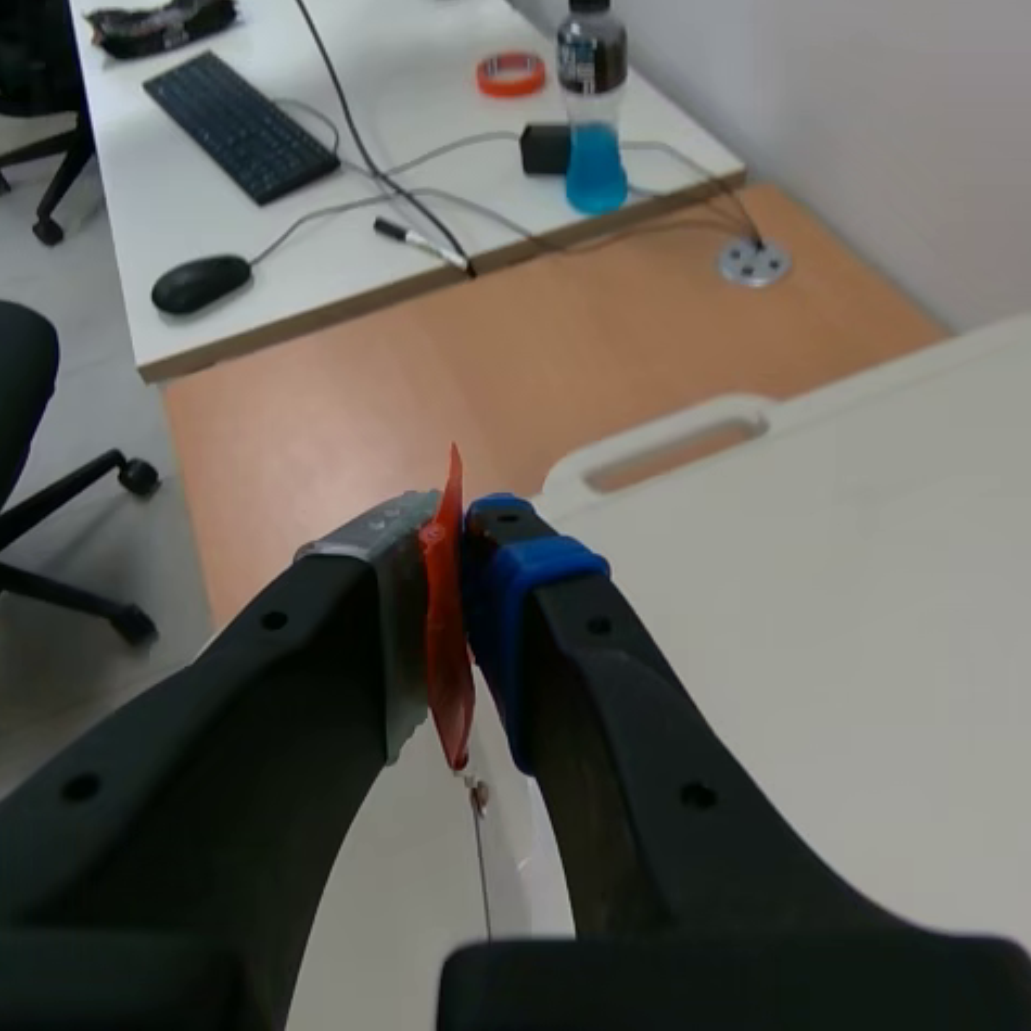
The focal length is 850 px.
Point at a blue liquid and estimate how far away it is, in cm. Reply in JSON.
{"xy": [597, 183], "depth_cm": 92.8}
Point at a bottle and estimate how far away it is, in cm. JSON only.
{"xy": [591, 37], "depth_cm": 78.8}
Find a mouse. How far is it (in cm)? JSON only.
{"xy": [207, 281], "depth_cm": 88.2}
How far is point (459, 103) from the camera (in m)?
1.10
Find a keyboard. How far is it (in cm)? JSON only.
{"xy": [263, 150], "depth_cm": 104.3}
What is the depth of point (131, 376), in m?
1.89
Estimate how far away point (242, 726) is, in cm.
7.6
